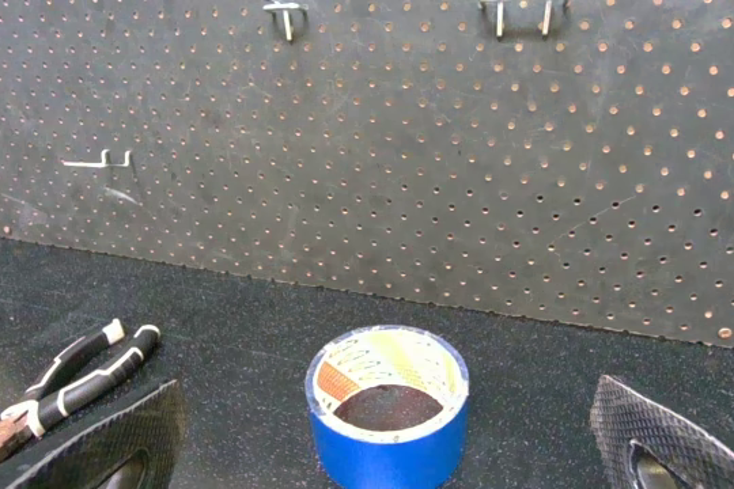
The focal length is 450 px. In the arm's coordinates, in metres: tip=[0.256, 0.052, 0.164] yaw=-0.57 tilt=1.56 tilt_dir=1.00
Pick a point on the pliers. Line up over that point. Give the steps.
Pliers: pixel (90, 390)
Going straight down, the gripper lands: below the image
Offset right in the image ~ -0.214 m
Offset up in the image ~ 0.144 m
Image right, in the arm's axes = (cos(yaw), sin(yaw)) = (cos(-0.57), sin(-0.57)) = (0.842, -0.540)
Image up, in the arm's axes = (-sin(yaw), cos(yaw)) = (0.540, 0.842)
Move = offset right * image right + offset up * image up = -0.214 * (0.842, -0.540) + 0.144 * (0.540, 0.842) = (-0.102, 0.237) m
Target = tip + move = (0.256, 0.052) + (-0.102, 0.237) = (0.154, 0.289) m
Distance to move = sqrt((-0.102)**2 + 0.237**2) = 0.258 m
Lined up before the move (within 0.02 m)? 0.258 >= 0.02, so no
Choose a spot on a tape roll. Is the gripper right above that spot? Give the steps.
Tape roll: pixel (390, 406)
Going straight down, the gripper lands: below the image
Offset right in the image ~ -0.006 m
Offset up in the image ~ 0.139 m
Image right, in the arm's axes = (cos(yaw), sin(yaw)) = (cos(-0.57), sin(-0.57)) = (0.842, -0.540)
Image up, in the arm's axes = (-sin(yaw), cos(yaw)) = (0.540, 0.842)
Move = offset right * image right + offset up * image up = -0.006 * (0.842, -0.540) + 0.139 * (0.540, 0.842) = (0.070, 0.120) m
Target = tip + move = (0.256, 0.052) + (0.070, 0.120) = (0.326, 0.172) m
Distance to move = sqrt(0.070**2 + 0.120**2) = 0.139 m
Lined up (within 0.02 m)? 0.139 >= 0.02, so no
